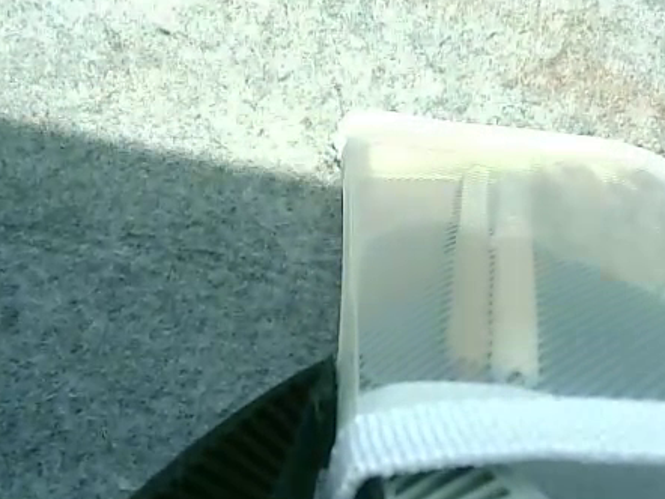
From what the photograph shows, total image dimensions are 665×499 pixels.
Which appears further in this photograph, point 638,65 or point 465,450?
point 638,65

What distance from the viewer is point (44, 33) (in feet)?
0.962

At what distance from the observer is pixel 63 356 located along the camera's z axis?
289 mm

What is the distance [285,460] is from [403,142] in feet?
0.653

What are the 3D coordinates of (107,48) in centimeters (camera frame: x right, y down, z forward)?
(-9.3, -8.3, 29.2)

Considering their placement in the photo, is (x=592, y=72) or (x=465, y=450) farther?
(x=592, y=72)

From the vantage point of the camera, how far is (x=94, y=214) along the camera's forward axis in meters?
0.290

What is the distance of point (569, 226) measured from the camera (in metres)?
0.249

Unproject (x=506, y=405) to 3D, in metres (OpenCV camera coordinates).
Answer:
(0.026, 0.024, 0.102)

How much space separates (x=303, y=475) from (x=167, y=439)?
193 millimetres

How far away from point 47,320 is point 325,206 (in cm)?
12.6

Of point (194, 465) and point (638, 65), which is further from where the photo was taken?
point (638, 65)

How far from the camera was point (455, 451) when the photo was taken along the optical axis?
0.095 m

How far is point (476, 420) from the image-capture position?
99 millimetres

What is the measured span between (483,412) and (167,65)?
0.234 meters

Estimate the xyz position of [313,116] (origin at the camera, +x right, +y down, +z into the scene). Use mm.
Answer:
(-8, -56, 288)

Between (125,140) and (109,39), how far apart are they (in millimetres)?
42

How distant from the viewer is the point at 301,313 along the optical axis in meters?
0.286

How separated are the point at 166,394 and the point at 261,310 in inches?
2.10

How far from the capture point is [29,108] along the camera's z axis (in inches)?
11.51

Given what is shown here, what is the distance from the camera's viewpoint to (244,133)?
0.289m
